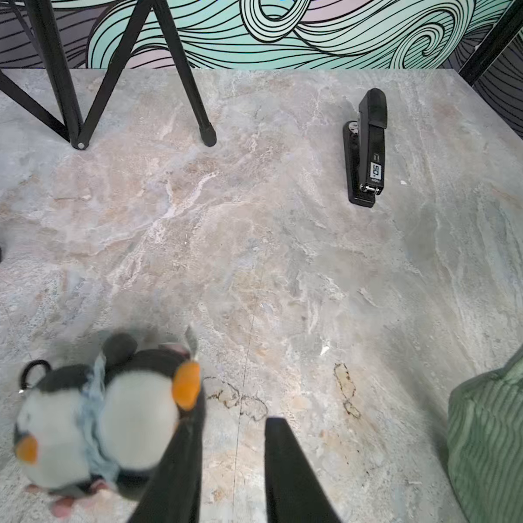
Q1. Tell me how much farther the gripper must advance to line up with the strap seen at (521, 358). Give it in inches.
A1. 3.1 inches in the pointing direction.

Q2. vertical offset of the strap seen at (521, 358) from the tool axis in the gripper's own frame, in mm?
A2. Move the gripper 44 millimeters down.

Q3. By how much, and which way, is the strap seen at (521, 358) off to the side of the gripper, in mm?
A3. That's 183 millimeters to the right.

